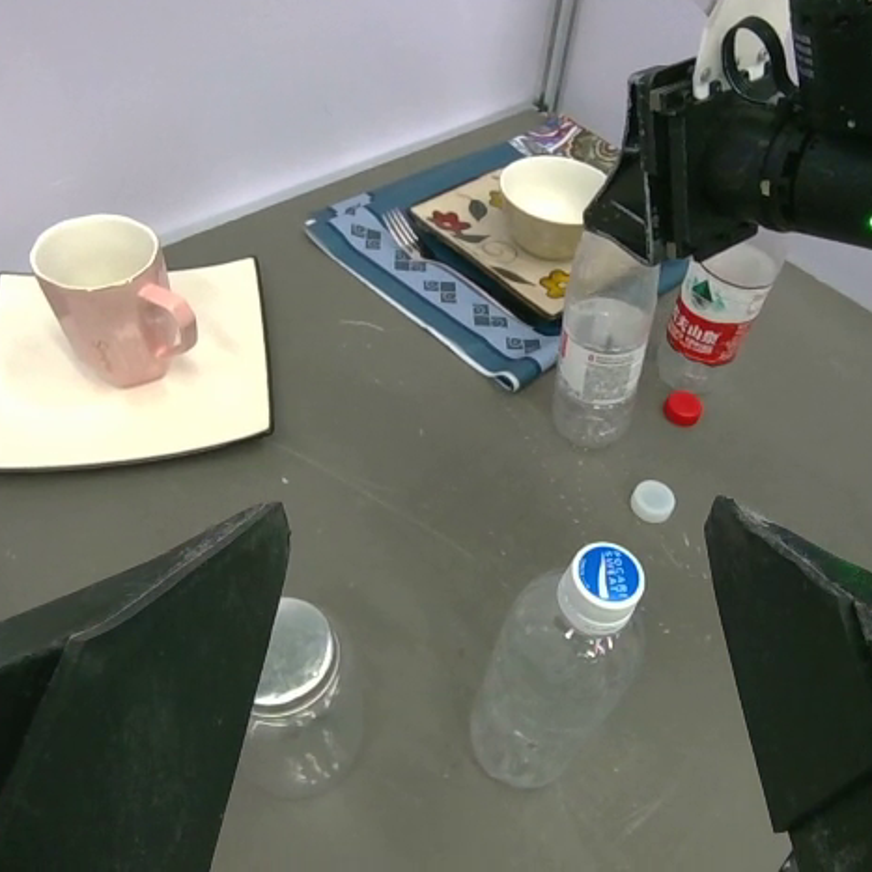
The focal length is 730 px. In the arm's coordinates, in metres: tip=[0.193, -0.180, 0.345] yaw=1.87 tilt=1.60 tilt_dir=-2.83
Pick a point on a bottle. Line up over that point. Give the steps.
Bottle: pixel (568, 652)
Where the gripper would land: (431, 865)
Gap right in the image ≈ 0.047 m
Gap up in the image ≈ 0.047 m
Image right, in the arm's axes = (cos(yaw), sin(yaw)) = (cos(1.87), sin(1.87)) = (-0.295, 0.956)
Image up, in the arm's axes = (-sin(yaw), cos(yaw)) = (-0.956, -0.295)
Move = gap right × image right + gap up × image up = 0.047 × (-0.295, 0.956) + 0.047 × (-0.956, -0.295) = (-0.059, 0.031) m
New position = tip + move = (0.193, -0.180) + (-0.059, 0.031) = (0.134, -0.149) m
Length of the move = √((-0.059)² + 0.031²) = 0.067 m
Lined up before the move (within 0.02 m)? 0.067 ≥ 0.02, so no
